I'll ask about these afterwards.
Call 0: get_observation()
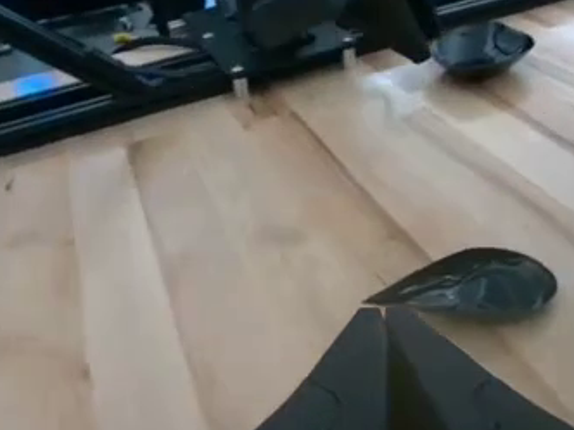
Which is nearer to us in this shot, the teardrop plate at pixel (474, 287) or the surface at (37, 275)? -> the teardrop plate at pixel (474, 287)
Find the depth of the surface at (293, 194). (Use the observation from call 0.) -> 37.3 centimetres
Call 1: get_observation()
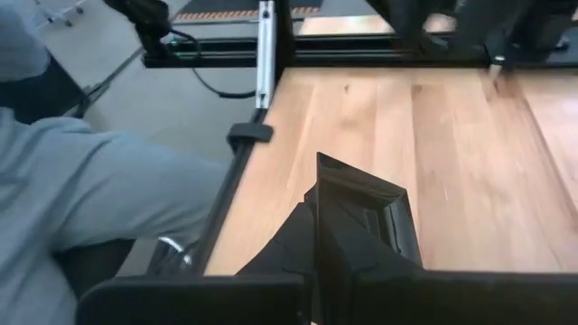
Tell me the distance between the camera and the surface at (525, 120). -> 34.5 centimetres
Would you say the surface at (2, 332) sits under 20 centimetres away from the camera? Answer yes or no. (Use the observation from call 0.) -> no
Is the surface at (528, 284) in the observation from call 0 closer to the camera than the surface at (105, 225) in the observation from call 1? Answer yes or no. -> yes
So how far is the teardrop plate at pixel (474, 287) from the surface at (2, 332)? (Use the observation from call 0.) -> 25.0 centimetres
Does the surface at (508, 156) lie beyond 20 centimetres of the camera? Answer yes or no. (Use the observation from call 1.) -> yes
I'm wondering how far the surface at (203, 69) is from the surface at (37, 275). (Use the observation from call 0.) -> 24.9 centimetres
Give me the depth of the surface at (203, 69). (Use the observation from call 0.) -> 51.6 centimetres
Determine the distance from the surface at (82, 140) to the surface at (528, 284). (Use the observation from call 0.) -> 37.6 centimetres
